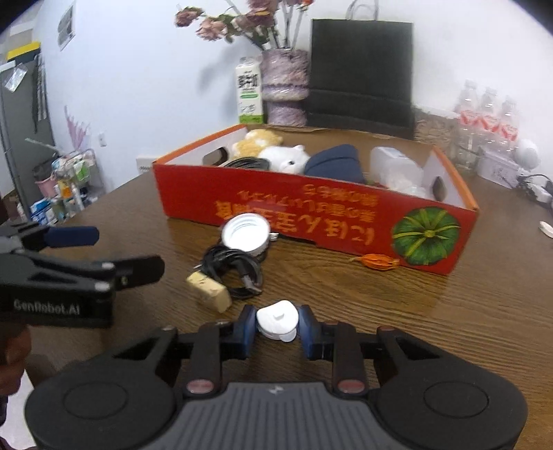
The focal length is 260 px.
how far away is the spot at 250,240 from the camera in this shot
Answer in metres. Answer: 0.228 metres
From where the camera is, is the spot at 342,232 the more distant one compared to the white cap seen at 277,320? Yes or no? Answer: yes
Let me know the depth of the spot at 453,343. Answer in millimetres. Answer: 150 millimetres
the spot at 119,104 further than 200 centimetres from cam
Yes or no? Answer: no
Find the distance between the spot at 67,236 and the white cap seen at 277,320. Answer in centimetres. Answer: 19.8 centimetres
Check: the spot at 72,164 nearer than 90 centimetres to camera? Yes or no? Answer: no
